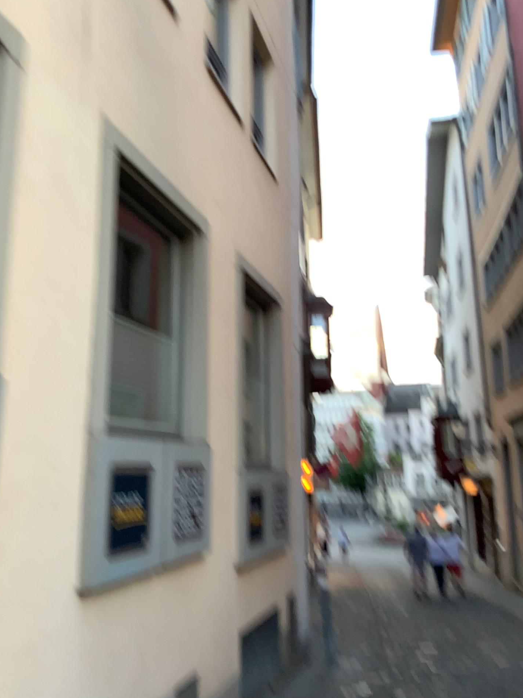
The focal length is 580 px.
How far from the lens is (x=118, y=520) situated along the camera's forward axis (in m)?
2.96

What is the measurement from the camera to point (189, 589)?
3.80 meters

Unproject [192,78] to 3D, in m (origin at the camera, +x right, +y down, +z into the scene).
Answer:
(-0.53, -2.08, 4.47)

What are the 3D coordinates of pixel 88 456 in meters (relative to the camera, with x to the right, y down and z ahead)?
(-0.82, 0.51, 2.77)

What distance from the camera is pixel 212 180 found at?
462 centimetres

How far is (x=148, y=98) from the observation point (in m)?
3.69

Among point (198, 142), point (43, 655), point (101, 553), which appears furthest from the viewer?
point (198, 142)

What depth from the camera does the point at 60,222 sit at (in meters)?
2.71

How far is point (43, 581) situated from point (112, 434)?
78 cm

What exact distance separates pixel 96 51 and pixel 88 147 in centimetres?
59

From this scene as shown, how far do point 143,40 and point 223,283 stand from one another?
5.90 ft

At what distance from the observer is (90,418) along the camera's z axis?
111 inches

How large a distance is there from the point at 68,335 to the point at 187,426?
1.48m

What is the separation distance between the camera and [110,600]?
292cm

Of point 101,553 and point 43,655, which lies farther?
point 101,553

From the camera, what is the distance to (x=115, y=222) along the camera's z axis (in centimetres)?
372

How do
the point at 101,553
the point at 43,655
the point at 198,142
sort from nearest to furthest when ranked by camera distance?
the point at 43,655 → the point at 101,553 → the point at 198,142

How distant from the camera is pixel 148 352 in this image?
393cm

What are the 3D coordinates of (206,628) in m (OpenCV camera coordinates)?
(-0.38, 1.91, 4.04)

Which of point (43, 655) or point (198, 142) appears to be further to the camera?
point (198, 142)

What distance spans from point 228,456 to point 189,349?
981 millimetres

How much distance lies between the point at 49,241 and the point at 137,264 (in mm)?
1291
